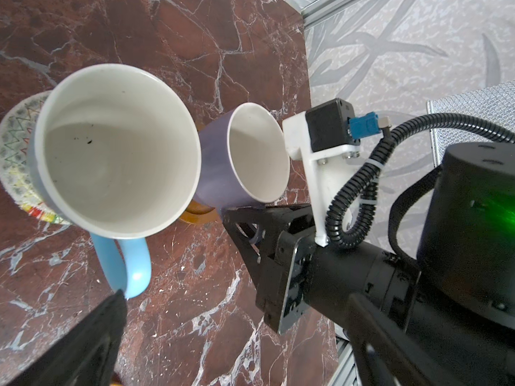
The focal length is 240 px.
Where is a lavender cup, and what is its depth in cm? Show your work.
Position in the image: (214, 169)
Opposite edges: (239, 206), (248, 102)
Apparent span = √((248 - 239)² + (206 - 102)²) = 104 px
Real span ≈ 8.9 cm
Distance = focal length · real span / apparent span = 240 · 8.9 / 104 = 20.5 cm
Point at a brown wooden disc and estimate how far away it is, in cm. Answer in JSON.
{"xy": [195, 215], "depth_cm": 27.3}
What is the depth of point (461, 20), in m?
0.409
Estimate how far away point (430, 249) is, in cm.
11.8
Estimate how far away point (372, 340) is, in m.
0.077
